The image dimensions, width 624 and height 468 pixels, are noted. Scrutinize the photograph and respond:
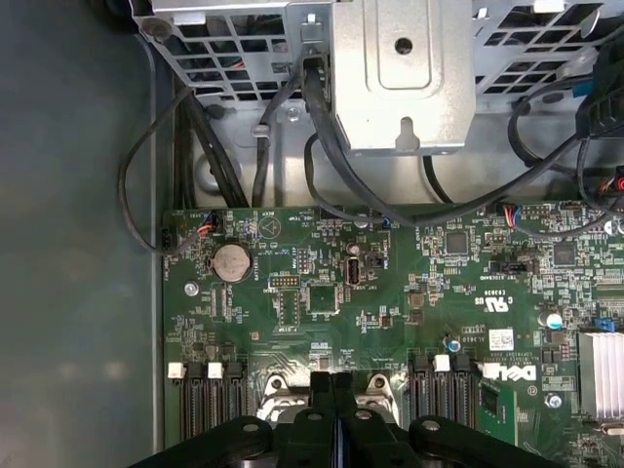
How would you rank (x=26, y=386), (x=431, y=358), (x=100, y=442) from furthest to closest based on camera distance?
(x=431, y=358)
(x=100, y=442)
(x=26, y=386)

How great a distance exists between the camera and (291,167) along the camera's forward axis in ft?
0.75

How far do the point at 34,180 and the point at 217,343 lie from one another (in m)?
0.12

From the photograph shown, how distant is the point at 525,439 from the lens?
0.674 feet

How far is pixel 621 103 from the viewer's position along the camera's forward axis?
0.472ft

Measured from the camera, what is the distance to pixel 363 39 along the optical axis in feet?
0.44

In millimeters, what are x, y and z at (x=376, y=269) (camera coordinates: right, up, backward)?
(37, -17, -211)

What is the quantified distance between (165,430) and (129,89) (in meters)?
0.18

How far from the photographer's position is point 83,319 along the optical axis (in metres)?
0.15

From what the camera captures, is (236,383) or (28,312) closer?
(28,312)

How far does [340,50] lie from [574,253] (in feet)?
0.56

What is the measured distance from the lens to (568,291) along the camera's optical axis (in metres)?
0.21

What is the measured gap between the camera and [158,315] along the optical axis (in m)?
0.21

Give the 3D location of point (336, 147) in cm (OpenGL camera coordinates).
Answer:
(1.0, 3.4, -14.6)

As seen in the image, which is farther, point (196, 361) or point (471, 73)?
point (196, 361)

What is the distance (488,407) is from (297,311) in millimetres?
107

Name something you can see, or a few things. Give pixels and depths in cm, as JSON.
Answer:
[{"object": "silver bracket", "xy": [400, 73], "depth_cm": 13.2}]

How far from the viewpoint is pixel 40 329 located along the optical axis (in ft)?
0.41
